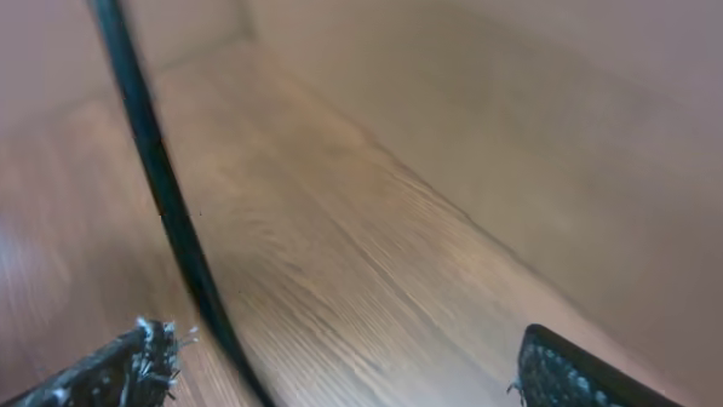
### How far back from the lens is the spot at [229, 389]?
Approx. 48.6 centimetres

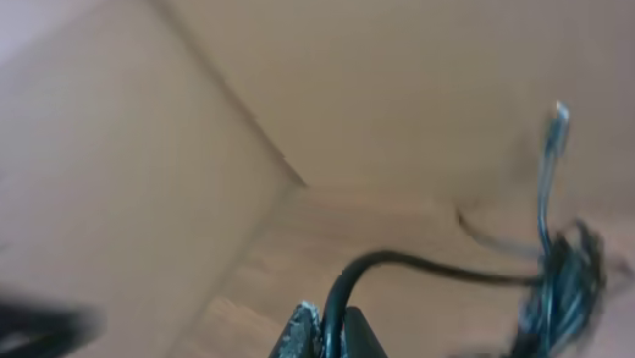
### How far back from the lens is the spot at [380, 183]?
Approx. 93.9 centimetres

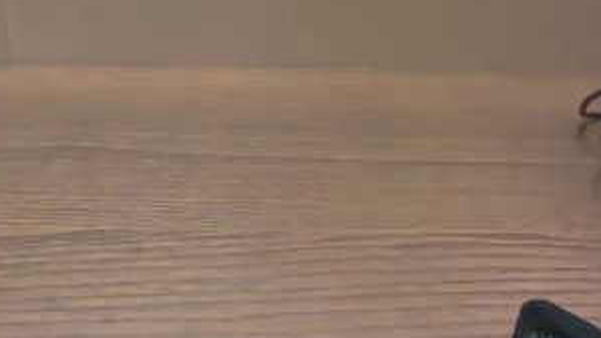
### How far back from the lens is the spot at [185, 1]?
Approx. 59.3 centimetres

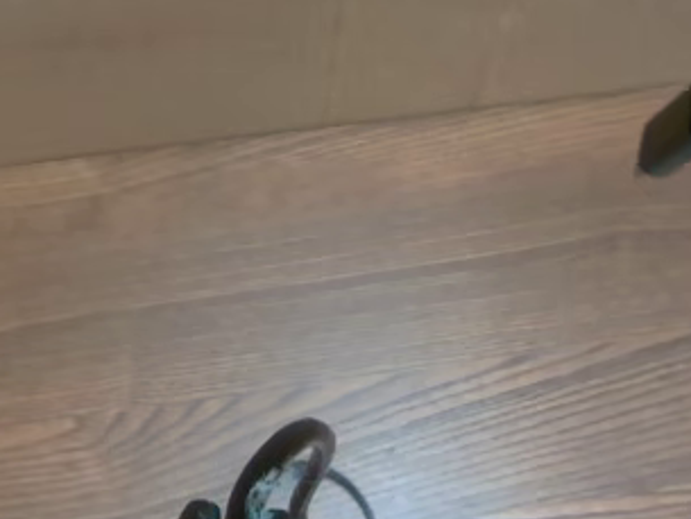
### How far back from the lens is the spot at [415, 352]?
Approx. 61.8 centimetres

